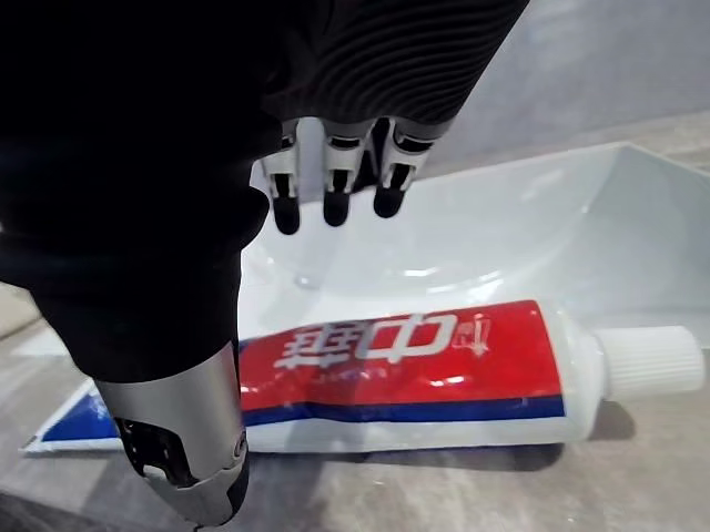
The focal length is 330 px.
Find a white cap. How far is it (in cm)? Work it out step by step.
Position in the image: (651, 360)
Opposite edges: (646, 328), (655, 394)
Apparent span = √((655 - 646)² + (394 - 328)²) = 67 px
Physical span ≈ 1.8 cm
Depth = focal length × physical span / apparent span = 330 × 1.8 / 67 = 8.9 cm
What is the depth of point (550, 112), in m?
0.407
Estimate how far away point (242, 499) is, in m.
0.081
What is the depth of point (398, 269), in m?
0.411
